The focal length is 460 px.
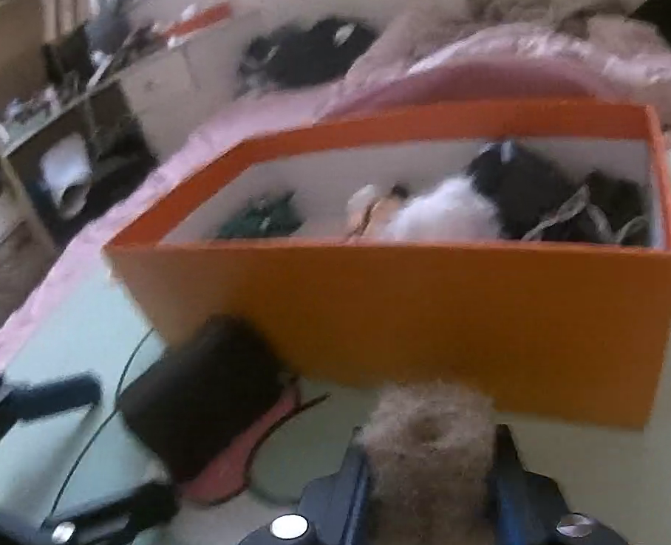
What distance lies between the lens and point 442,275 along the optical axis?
126 mm

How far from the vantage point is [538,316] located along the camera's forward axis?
12.1cm

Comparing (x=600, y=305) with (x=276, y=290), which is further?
(x=276, y=290)

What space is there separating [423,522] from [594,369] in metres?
0.079

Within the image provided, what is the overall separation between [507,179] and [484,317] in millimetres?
80

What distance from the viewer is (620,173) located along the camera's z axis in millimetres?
188

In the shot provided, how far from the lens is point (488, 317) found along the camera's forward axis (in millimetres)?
130

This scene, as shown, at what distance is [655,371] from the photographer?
0.364 ft

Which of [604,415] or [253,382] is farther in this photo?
[253,382]

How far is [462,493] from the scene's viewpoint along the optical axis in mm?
81

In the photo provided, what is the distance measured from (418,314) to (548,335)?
0.135ft

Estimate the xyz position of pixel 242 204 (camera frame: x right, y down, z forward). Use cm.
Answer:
(-6.2, -4.5, 29.4)

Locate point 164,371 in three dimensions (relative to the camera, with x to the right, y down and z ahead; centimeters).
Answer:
(-6.7, 3.6, 16.4)

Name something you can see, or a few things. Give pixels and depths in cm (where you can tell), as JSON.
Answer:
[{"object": "tan fluffy ball", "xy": [431, 472], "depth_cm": 8.4}, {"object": "black-and-white plush", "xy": [454, 206]}]

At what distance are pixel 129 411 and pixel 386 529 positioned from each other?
10.7 centimetres

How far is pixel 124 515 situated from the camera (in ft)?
0.429

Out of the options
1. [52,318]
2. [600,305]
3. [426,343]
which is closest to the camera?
[600,305]

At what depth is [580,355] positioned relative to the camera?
12.3 centimetres
